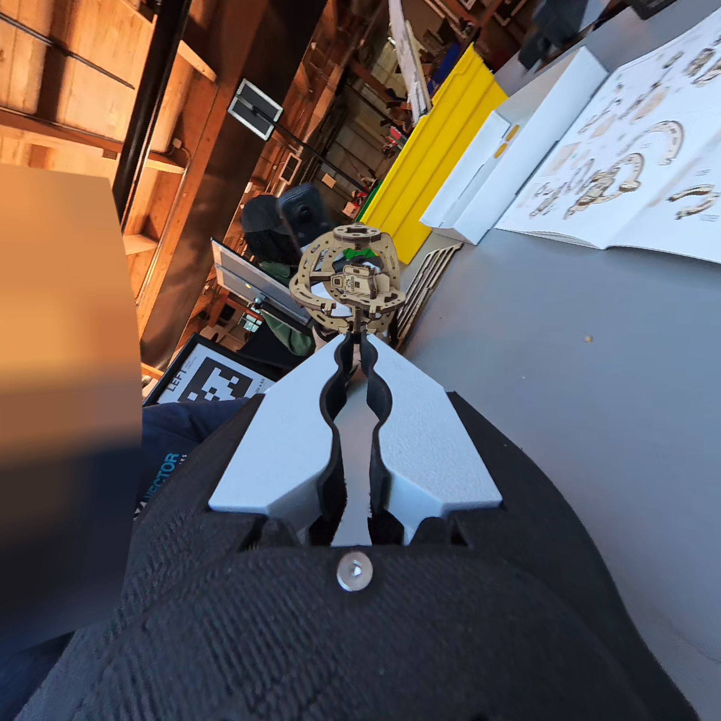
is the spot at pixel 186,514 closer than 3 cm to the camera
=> No.
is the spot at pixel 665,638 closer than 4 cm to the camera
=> No.
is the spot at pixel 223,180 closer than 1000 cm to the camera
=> Yes.
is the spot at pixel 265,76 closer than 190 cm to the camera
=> No.
